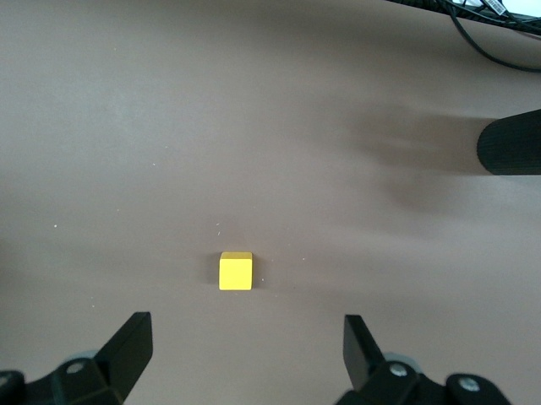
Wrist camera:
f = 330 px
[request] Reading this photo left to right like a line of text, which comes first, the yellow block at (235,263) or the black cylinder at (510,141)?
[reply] the yellow block
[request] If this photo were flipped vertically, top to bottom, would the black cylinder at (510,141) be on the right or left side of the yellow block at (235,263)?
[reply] right
